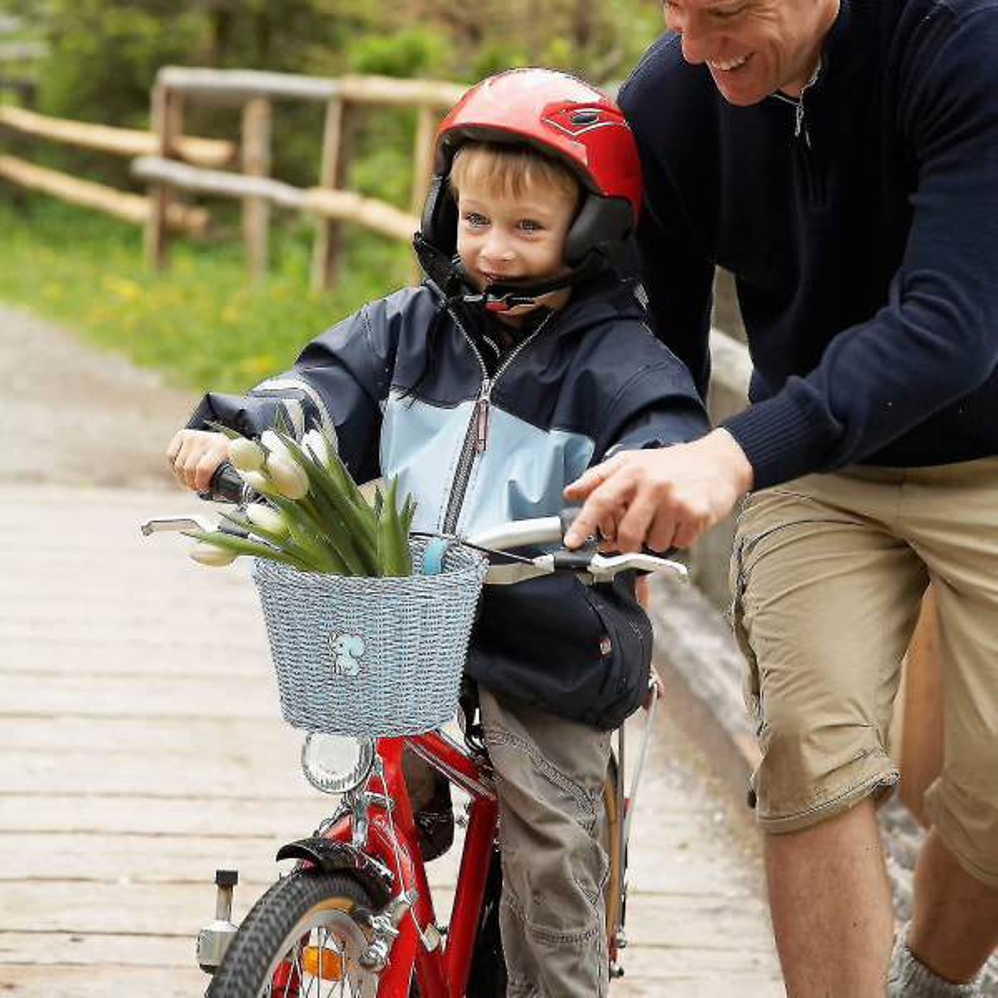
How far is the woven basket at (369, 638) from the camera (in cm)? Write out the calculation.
Edge pixels: (250, 568), (487, 568)
True span ≈ 30.0 cm
Span in the image = 487 − 250 = 237 px
Focal length ≈ 3500 px
Distance from the camera = focal length × true span / span in the image = 3500 × 30.0 / 237 = 443.0 cm
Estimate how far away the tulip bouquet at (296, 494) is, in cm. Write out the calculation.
Edge pixels: (229, 460), (414, 503)
True span ≈ 24.9 cm
Span in the image = √((414 − 229)² + (503 − 460)²) = 190 px
Distance from the camera = focal length × true span / span in the image = 3500 × 24.9 / 190 = 458.7 cm
